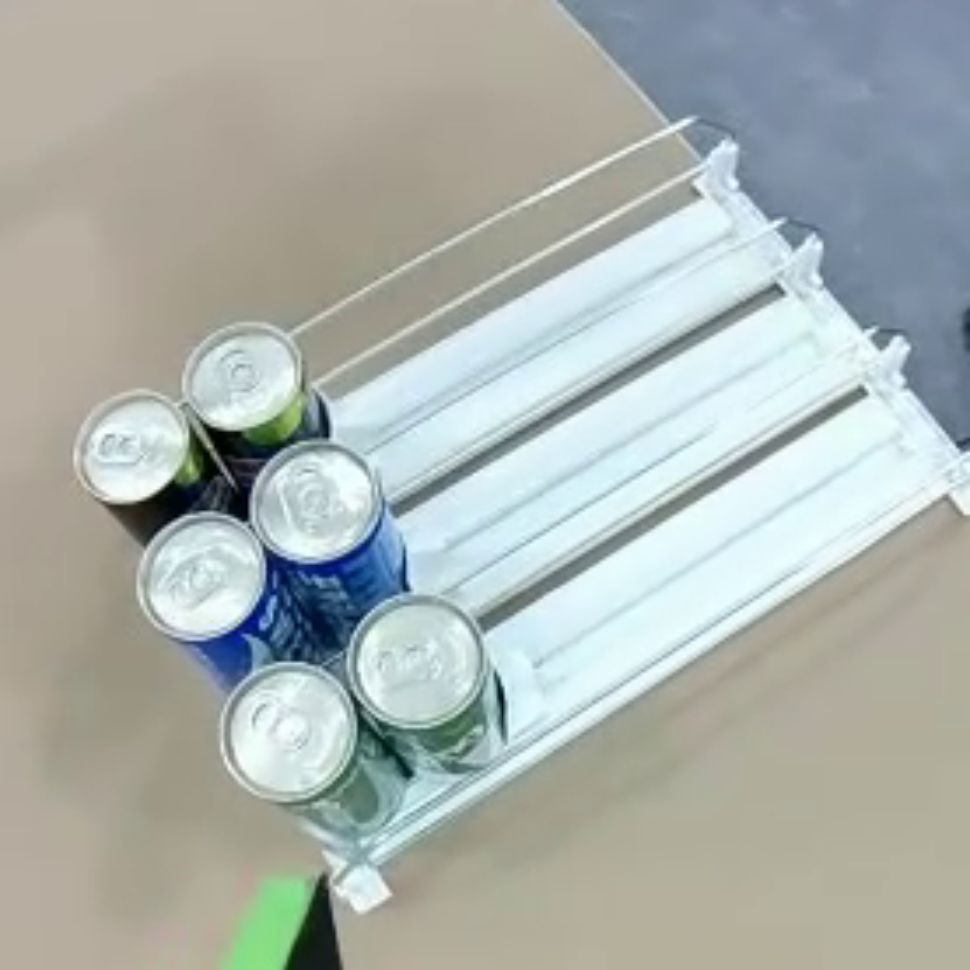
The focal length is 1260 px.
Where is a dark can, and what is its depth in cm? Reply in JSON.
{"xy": [323, 516], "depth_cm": 47.6}
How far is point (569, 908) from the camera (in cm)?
56.8
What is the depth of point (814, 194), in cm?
176.7
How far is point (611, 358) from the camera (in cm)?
65.6
